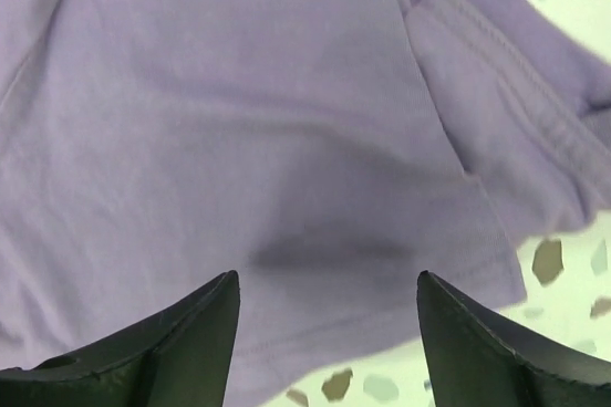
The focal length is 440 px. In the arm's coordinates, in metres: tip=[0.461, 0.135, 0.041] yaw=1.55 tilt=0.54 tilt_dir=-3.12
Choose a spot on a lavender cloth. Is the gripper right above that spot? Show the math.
Lavender cloth: at (330, 129)
Spot straight below the gripper: (329, 257)
Gap right in the image ≈ 0.001 m
Gap up in the image ≈ 0.049 m
Image right, in the arm's axes = (cos(yaw), sin(yaw)) = (cos(1.55), sin(1.55)) = (0.021, 1.000)
Image up, in the arm's axes = (-sin(yaw), cos(yaw)) = (-1.000, 0.021)
Move = gap right · image right + gap up · image up = 0.001 · (0.021, 1.000) + 0.049 · (-1.000, 0.021) = (-0.049, 0.002) m
Target = tip + move = (0.461, 0.135) + (-0.049, 0.002) = (0.412, 0.137) m
Distance to move = √((-0.049)² + 0.002²) = 0.049 m
Lined up (within 0.02 m)? 0.049 ≥ 0.02, so no
